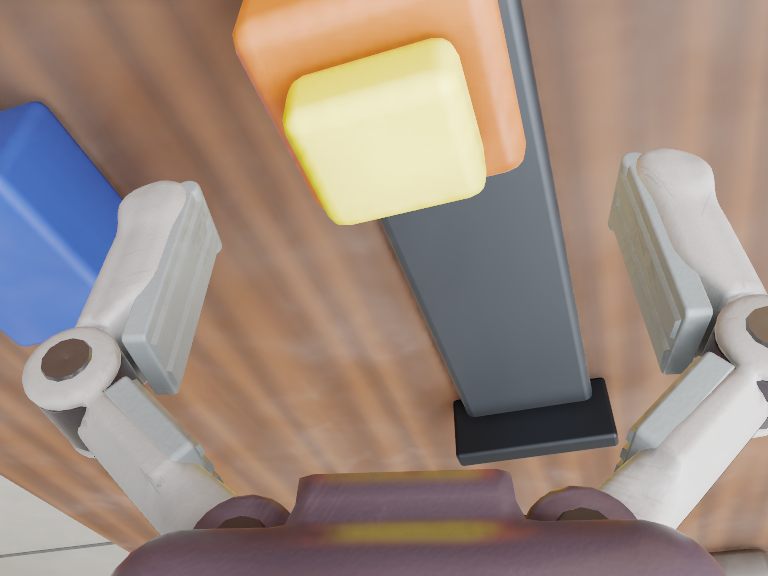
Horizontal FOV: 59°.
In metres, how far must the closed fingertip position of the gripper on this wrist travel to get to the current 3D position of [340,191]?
0.014

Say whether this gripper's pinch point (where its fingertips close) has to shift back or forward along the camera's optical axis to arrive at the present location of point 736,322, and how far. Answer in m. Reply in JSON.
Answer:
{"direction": "back", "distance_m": 0.034}

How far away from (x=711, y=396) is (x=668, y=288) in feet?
0.062

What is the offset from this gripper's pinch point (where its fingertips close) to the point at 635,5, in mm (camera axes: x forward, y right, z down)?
(67, 65, -62)

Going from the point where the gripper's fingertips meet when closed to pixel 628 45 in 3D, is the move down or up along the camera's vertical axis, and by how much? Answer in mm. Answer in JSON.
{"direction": "up", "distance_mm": 54}

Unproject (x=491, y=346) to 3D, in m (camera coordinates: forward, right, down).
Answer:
(0.286, 0.045, 0.025)

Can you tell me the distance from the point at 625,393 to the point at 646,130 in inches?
6.26

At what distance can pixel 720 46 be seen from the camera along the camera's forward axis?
19.5 cm

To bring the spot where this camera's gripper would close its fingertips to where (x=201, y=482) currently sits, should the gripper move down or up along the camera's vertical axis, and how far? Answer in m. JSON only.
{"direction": "down", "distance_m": 0.039}

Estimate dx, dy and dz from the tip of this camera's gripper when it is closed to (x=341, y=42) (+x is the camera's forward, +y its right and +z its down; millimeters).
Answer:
(1, -12, -28)

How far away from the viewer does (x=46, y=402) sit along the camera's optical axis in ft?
0.288

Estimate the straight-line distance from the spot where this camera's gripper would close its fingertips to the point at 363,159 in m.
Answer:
0.010

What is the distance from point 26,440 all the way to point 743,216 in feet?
1.222

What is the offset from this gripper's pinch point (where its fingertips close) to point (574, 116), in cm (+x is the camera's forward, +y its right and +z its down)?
(9.4, 5.6, -3.8)

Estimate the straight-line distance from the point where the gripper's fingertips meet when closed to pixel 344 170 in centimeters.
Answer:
1.3

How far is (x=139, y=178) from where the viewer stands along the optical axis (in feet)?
0.771

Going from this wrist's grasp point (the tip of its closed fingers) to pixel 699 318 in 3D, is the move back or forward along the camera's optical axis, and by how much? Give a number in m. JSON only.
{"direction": "back", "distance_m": 0.030}

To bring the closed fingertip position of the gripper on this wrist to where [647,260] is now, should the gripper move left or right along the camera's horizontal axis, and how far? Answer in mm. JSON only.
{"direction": "right", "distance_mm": 35}

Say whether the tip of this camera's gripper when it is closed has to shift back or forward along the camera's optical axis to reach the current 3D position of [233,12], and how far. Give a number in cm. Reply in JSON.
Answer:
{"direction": "forward", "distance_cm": 7.0}

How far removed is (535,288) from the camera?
0.257 meters
